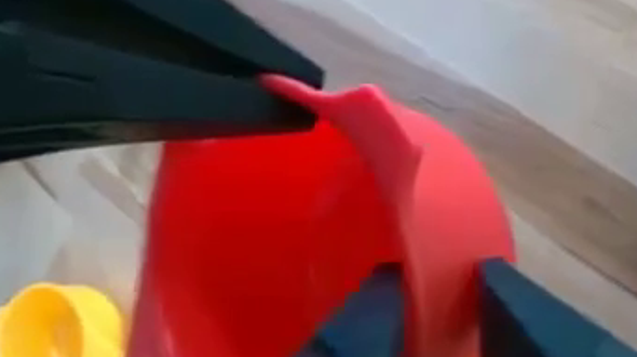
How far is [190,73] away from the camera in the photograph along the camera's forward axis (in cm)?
10.8

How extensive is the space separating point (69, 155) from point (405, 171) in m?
0.39

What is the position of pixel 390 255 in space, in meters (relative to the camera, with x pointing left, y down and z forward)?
(-0.017, 0.018, 0.137)

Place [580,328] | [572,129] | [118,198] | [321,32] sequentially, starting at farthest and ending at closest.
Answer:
[118,198]
[321,32]
[572,129]
[580,328]

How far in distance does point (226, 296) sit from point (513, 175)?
19.2 cm

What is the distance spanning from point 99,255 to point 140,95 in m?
0.34

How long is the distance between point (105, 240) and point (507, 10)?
292mm

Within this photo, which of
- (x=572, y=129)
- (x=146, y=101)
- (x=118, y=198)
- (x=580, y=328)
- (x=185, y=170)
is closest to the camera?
(x=580, y=328)

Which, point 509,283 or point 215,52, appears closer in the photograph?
point 509,283

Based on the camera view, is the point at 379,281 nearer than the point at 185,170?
Yes

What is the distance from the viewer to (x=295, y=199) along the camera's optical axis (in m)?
0.15

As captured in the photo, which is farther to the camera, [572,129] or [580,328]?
[572,129]

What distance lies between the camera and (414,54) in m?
0.33

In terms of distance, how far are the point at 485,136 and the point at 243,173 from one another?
0.628ft

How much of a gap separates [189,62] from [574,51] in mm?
238

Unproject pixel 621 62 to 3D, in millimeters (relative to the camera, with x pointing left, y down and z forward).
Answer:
(-148, -57, 280)

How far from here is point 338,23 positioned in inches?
13.93

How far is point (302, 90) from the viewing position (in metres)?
0.12

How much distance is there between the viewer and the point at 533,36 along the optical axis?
301 mm

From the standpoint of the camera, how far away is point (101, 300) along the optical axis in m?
0.40

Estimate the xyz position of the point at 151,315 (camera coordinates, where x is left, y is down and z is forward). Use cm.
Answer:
(3.9, 3.3, 14.9)

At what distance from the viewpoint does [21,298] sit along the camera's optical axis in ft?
1.26

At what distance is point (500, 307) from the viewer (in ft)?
0.27
